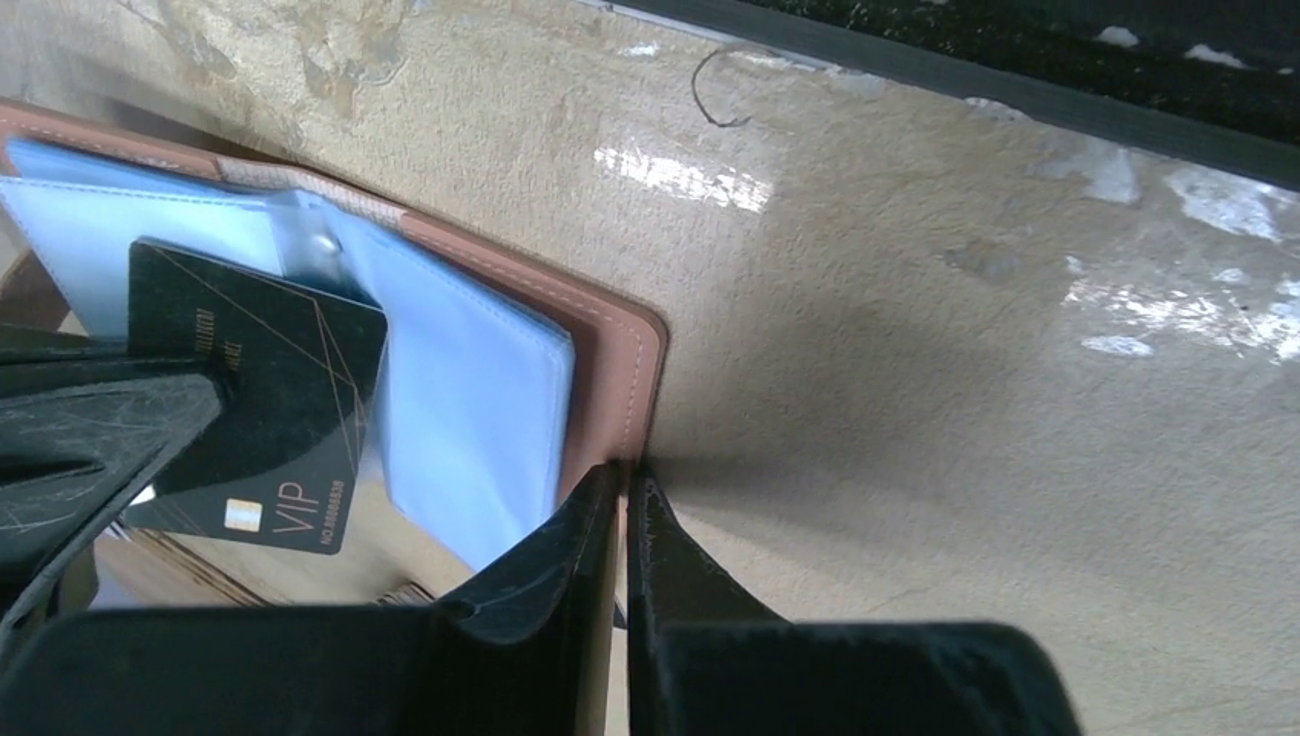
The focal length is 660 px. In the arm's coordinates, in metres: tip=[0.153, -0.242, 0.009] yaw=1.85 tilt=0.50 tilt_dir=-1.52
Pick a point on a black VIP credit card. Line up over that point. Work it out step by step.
Black VIP credit card: at (259, 483)
Where the gripper would land: (632, 471)
Offset right in the image ≈ -0.094 m
Offset up in the image ≈ -0.022 m
Image right, in the arm's axes = (cos(yaw), sin(yaw)) = (cos(1.85), sin(1.85)) = (-0.276, 0.961)
Image up, in the arm's axes = (-sin(yaw), cos(yaw)) = (-0.961, -0.276)
Move = offset right × image right + offset up × image up = -0.094 × (-0.276, 0.961) + (-0.022) × (-0.961, -0.276) = (0.047, -0.084) m
Goal = tip + move = (0.153, -0.242) + (0.047, -0.084) = (0.200, -0.326) m
Distance to move = √(0.047² + (-0.084)²) = 0.096 m
Lined up before moving (within 0.02 m)? 0.096 ≥ 0.02, so no
